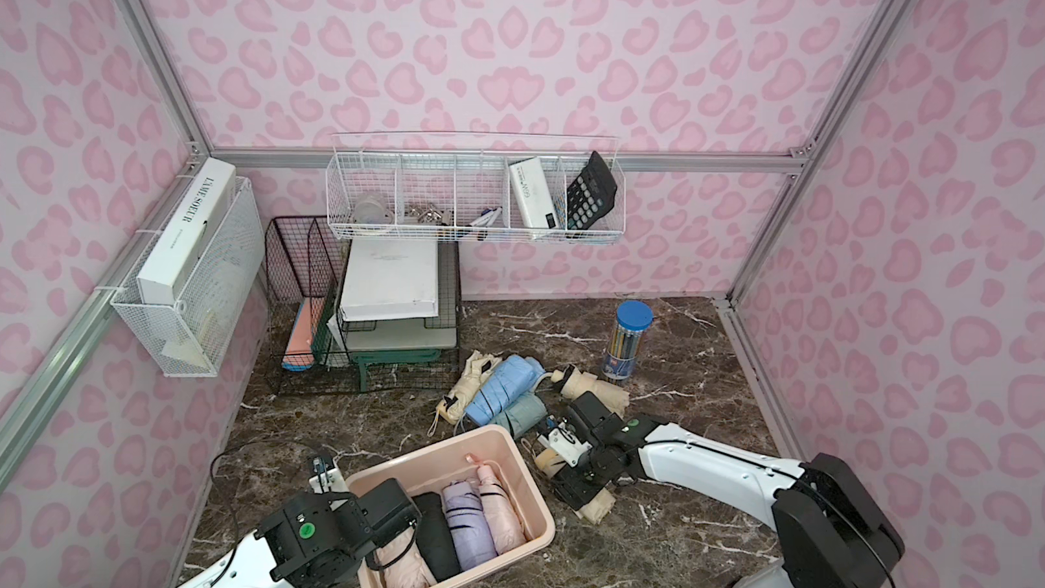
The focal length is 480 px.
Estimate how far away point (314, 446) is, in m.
0.977
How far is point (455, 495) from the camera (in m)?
0.873
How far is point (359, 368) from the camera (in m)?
0.982
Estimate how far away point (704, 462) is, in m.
0.547
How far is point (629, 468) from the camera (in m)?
0.648
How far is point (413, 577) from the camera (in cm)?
74.0
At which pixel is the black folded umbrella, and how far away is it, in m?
(438, 544), 0.814 m
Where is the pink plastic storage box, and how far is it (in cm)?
(497, 446), 83.9 cm
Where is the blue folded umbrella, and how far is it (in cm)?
(514, 376), 99.2 cm
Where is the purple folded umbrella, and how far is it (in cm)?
(473, 543), 81.5 cm
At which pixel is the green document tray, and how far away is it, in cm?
(424, 340), 94.2 cm
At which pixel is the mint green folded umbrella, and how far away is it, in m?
(525, 414), 0.970 m
